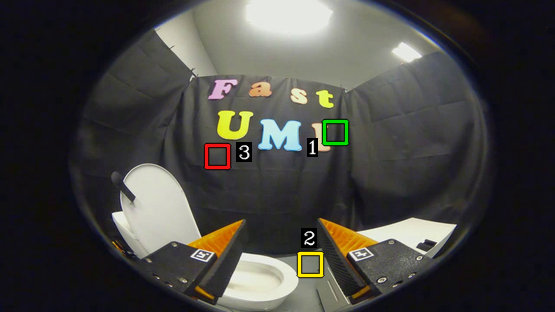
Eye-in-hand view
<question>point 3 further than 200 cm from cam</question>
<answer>no</answer>
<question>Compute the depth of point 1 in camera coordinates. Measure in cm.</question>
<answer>Roughly 123.2 cm.</answer>
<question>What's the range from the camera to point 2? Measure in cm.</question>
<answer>86.4 cm, roughly.</answer>
